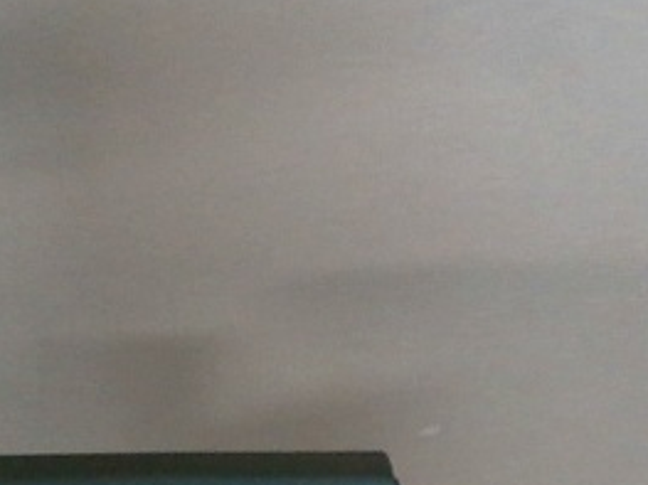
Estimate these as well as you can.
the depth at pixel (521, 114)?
19.9 centimetres
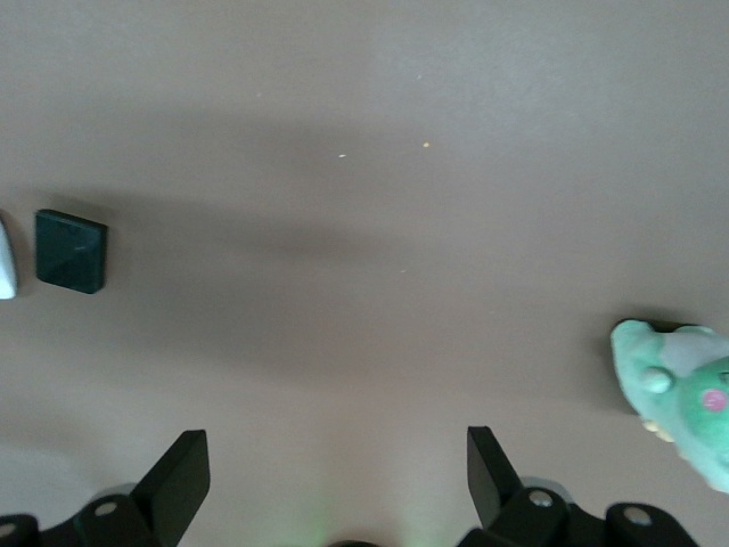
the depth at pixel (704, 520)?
57.4 centimetres
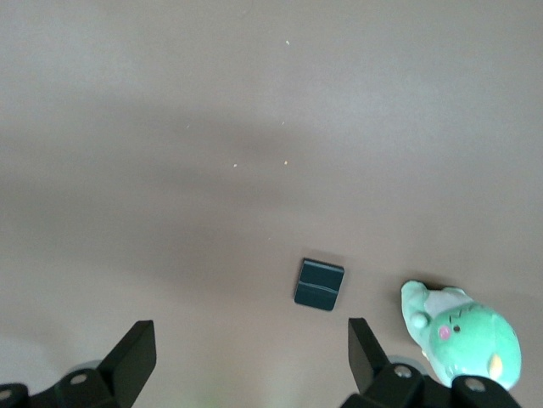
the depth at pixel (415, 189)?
51.9 centimetres
